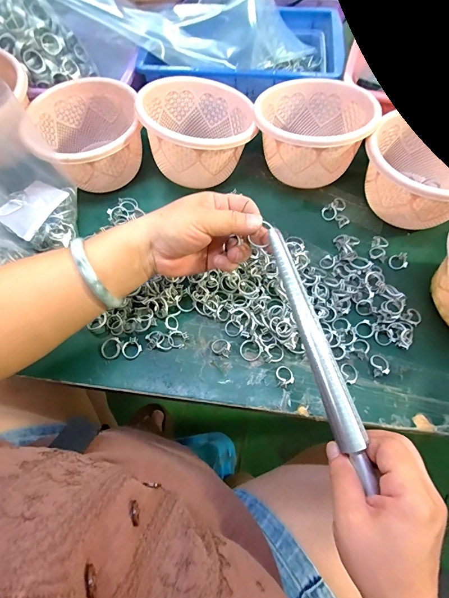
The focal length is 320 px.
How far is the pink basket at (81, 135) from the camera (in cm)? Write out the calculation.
Endpoints: (20, 134), (141, 134)
True size ≈ 16.1 cm
Size in pixels = 141 - 20 = 121 px
Distance = focal length × true size / size in pixels = 320 × 16.1 / 121 = 42.6 cm
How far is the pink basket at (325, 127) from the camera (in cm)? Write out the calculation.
Endpoints: (254, 117), (382, 117)
True size ≈ 17.1 cm
Size in pixels = 382 - 254 = 128 px
Distance = focal length × true size / size in pixels = 320 × 17.1 / 128 = 42.8 cm
